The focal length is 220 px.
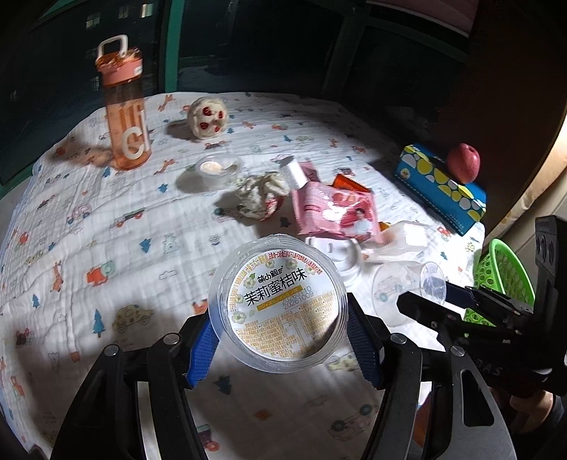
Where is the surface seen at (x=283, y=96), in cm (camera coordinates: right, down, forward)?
(0.2, -45.4, 64.6)

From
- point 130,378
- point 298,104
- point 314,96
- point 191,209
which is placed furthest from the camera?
point 314,96

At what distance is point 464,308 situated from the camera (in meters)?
0.144

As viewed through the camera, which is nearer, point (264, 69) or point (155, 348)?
point (155, 348)

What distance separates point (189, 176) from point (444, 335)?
0.368m

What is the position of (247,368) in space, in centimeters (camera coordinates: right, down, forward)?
(-3.3, 12.4, 16.7)

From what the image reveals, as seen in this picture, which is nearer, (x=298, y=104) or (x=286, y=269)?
(x=286, y=269)

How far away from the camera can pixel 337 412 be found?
0.479 ft

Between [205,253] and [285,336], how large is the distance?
17.1cm

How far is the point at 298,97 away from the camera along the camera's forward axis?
2.206 ft

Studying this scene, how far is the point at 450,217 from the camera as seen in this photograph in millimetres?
376

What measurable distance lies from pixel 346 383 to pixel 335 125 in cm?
63.3

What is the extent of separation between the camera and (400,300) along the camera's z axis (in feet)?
0.480

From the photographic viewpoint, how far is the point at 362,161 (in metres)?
0.467

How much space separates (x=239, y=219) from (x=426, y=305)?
0.232m

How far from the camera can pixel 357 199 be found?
0.288 metres

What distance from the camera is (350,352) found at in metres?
0.192

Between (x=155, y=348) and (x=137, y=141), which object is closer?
(x=155, y=348)

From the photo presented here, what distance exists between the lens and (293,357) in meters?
0.090

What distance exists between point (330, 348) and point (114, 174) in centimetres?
41.0

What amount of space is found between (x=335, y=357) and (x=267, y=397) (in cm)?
7.8

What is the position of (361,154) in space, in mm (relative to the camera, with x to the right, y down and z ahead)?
(190, -187, 492)

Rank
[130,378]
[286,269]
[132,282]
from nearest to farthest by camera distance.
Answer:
[130,378], [286,269], [132,282]
